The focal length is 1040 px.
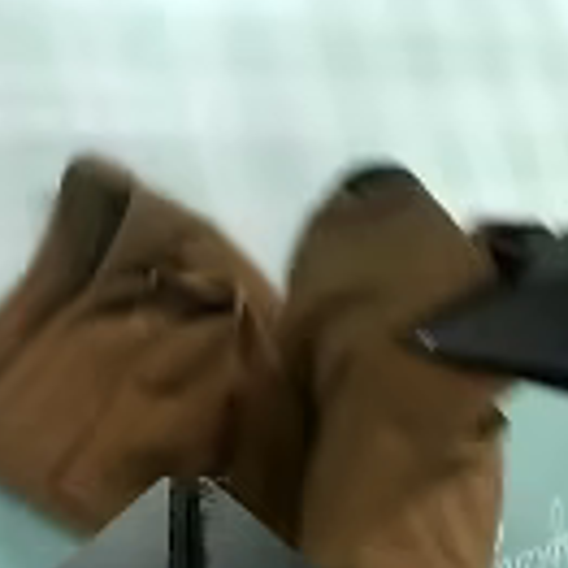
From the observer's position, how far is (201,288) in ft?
1.74

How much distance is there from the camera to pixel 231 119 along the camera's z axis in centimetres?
60.8

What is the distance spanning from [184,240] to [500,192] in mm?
295

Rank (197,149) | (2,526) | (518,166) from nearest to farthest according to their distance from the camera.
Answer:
(2,526) → (197,149) → (518,166)

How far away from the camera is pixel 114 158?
548 millimetres

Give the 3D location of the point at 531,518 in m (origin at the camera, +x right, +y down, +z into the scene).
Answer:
(0.158, 0.150, 0.671)

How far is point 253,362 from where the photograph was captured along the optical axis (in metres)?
0.53

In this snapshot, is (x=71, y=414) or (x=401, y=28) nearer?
(x=71, y=414)

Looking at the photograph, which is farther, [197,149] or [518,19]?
[518,19]

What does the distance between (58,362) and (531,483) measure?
0.35 metres

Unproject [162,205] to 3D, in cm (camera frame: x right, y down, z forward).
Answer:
(-6.2, -4.0, 53.5)

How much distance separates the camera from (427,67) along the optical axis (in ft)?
2.40

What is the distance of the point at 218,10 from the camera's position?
623 mm

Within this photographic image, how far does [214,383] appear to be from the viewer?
1.714 feet

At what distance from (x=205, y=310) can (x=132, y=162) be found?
3.57 inches

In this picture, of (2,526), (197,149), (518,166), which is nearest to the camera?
(2,526)

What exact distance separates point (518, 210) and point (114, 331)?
14.20 inches

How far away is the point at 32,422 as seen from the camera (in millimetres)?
462

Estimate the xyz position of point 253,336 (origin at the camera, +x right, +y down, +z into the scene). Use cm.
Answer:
(-1.6, 2.7, 53.5)

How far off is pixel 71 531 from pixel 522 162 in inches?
17.75

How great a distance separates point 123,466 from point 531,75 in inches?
18.69

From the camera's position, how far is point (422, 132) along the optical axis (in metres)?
0.71
